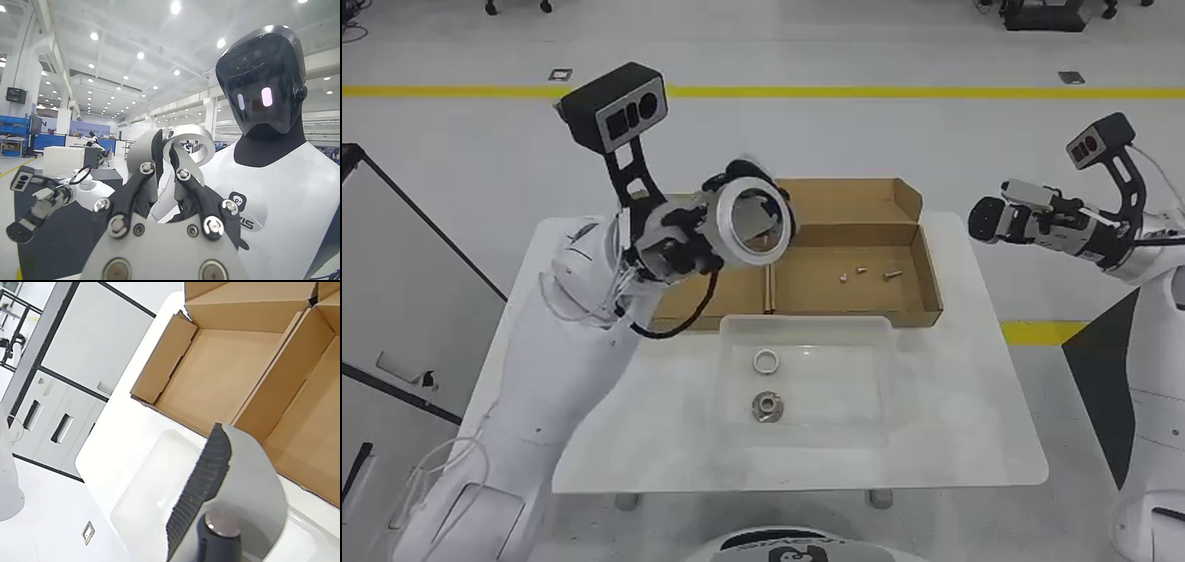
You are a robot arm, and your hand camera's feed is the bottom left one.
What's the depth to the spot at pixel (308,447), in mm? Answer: The spot at pixel (308,447) sits about 482 millimeters away.
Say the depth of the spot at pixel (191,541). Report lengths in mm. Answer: Close to 81 millimeters.
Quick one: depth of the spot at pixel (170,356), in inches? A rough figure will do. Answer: 30 inches, roughly.
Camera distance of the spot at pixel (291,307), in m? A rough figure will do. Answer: It's about 0.53 meters away.
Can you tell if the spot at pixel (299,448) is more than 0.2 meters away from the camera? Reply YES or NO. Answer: YES
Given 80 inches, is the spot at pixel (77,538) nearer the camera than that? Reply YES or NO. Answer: NO
